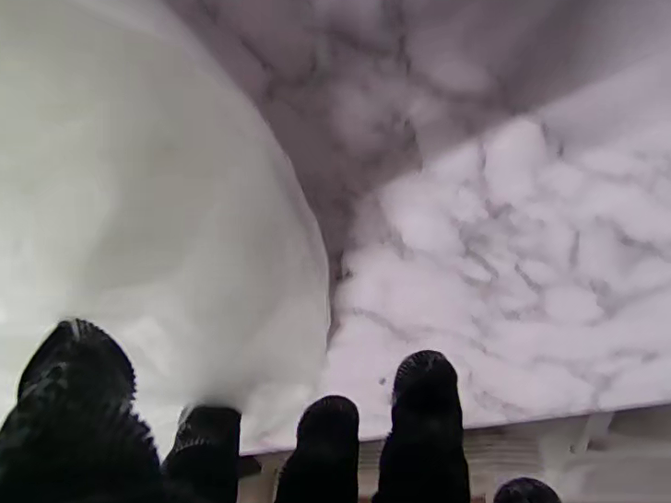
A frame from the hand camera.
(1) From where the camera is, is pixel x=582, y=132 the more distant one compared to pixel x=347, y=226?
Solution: no
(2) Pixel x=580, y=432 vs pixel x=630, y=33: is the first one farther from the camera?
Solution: yes
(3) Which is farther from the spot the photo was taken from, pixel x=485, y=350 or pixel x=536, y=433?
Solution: pixel x=536, y=433
